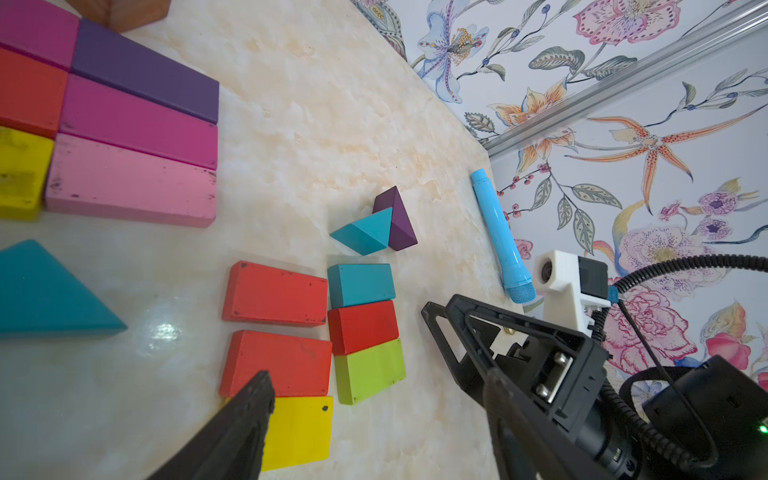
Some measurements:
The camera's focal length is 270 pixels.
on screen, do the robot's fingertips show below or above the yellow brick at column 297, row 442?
Above
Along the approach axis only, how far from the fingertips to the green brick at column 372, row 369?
~7.2 centimetres
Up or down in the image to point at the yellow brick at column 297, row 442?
Down
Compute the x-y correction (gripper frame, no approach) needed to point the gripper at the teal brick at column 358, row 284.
Left by 1.7 centimetres / down by 3.9 centimetres
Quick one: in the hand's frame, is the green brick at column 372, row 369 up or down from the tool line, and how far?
Down by 8.3 centimetres
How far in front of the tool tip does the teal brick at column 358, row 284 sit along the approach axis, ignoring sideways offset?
~10.8 centimetres
